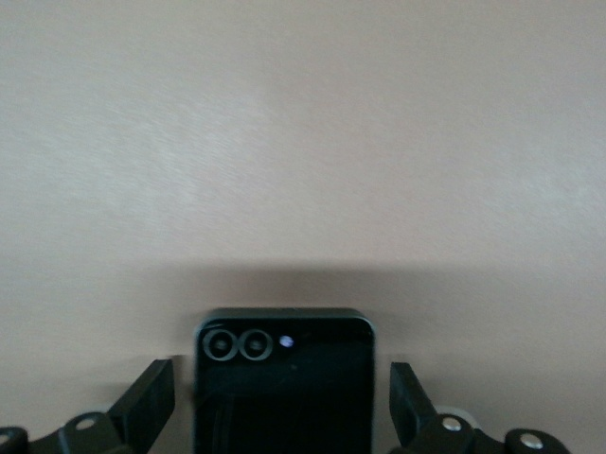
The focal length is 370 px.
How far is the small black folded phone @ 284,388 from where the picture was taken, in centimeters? About 13.8 centimeters from the camera.
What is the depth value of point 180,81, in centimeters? Point 180,81 sits about 14.9 centimeters away.
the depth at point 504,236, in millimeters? Around 164 millimeters.
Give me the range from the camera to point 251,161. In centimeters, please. The camera is 15.2 centimeters from point 251,161.
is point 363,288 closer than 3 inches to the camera No.
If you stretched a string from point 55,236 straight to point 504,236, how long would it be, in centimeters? Somewhere around 19.0 centimeters.
